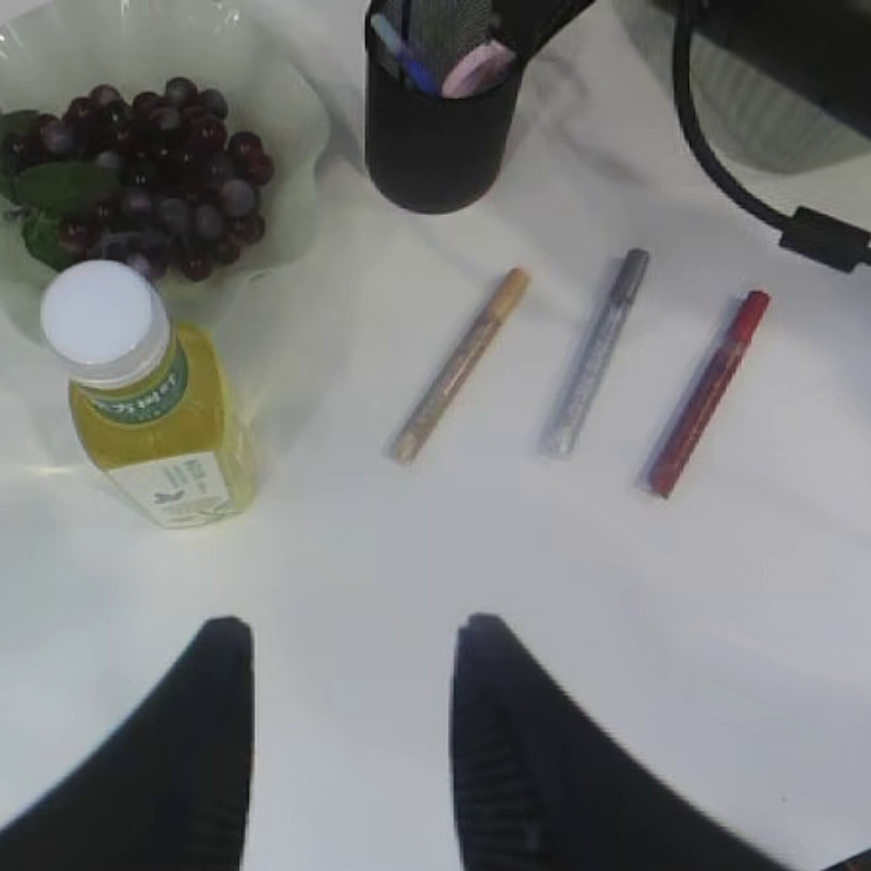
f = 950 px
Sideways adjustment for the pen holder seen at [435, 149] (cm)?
4.7cm to the right.
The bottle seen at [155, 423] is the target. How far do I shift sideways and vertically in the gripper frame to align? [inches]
2.8in to the left, 2.1in down.
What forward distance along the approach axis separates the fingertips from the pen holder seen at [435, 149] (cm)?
40.7cm.
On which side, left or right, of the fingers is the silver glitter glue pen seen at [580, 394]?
Right.
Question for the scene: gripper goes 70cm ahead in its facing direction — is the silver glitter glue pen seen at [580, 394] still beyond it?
No.
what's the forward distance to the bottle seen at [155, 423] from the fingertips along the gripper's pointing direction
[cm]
23.5cm.
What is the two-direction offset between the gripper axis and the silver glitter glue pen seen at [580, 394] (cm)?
12.6cm to the right, 9.0cm down.
